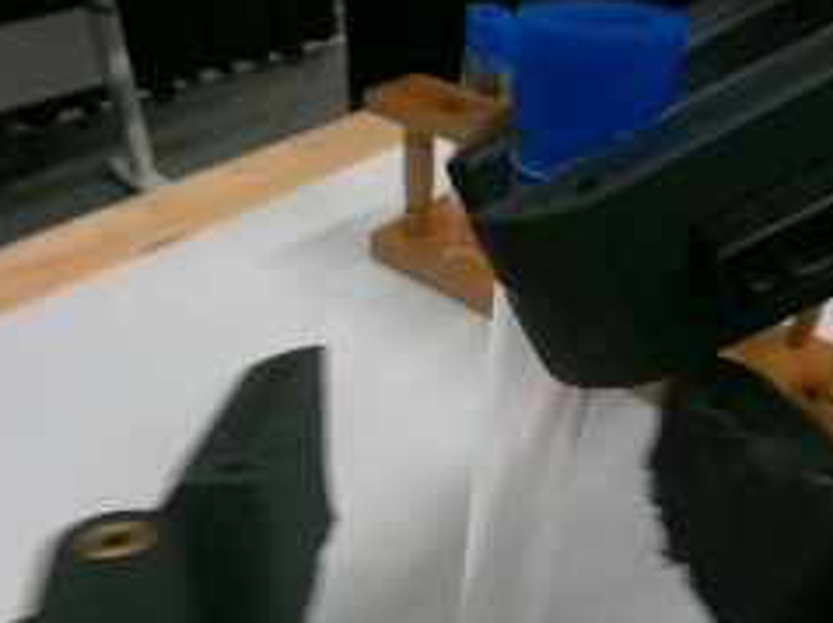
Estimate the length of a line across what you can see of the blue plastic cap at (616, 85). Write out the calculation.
Actual size ≈ 1.5 cm
Edge pixels: (516, 85), (673, 85)
Size in the image = 673 − 516 = 157 px
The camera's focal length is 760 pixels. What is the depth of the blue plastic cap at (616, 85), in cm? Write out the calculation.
Depth = focal length × actual size / size in the image = 760 × 1.5 / 157 = 7.3 cm
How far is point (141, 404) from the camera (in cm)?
30.6
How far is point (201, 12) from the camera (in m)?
2.16
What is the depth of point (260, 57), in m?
2.37
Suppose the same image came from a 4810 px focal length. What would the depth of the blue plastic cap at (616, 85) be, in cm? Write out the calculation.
Depth = focal length × actual size / size in the image = 4810 × 1.5 / 157 = 46.0 cm
